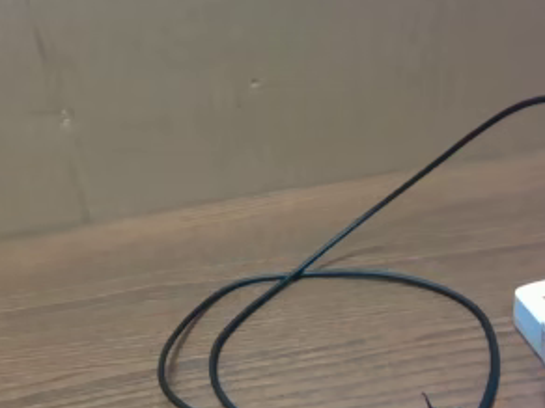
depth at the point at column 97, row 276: 52.7 centimeters
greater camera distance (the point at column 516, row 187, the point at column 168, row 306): the point at column 516, row 187
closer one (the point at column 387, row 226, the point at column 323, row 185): the point at column 387, row 226
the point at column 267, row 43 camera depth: 58.6 centimeters
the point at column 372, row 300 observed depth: 44.3 centimeters
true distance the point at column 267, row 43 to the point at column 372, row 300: 27.1 centimeters
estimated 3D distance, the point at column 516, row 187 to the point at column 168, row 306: 31.5 centimeters
